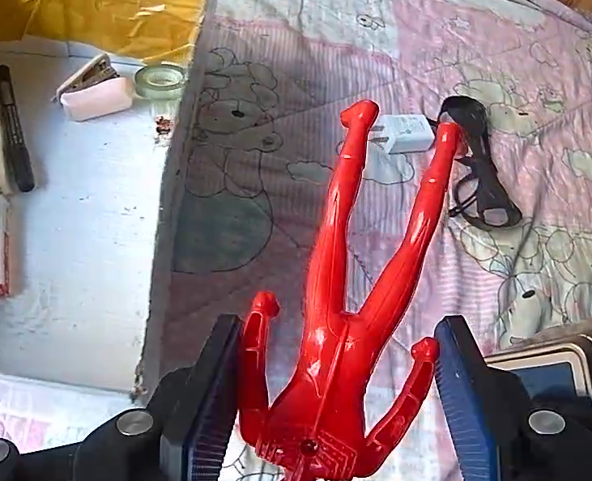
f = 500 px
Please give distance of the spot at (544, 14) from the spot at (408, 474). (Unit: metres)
Approx. 0.697 metres.
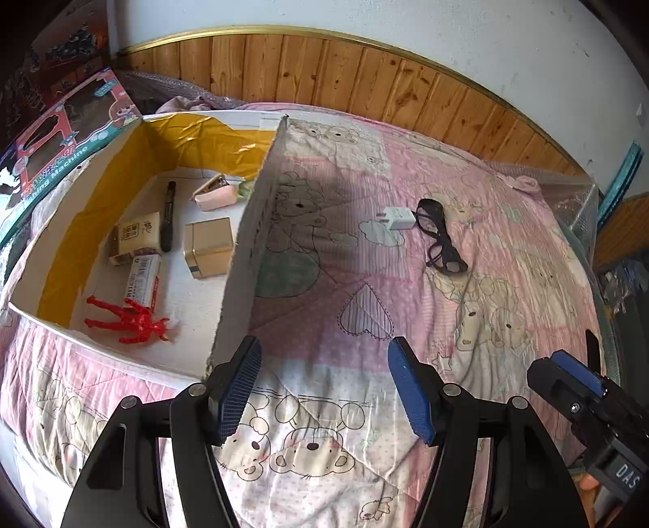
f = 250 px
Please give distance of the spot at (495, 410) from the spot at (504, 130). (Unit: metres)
Approx. 0.781 metres.
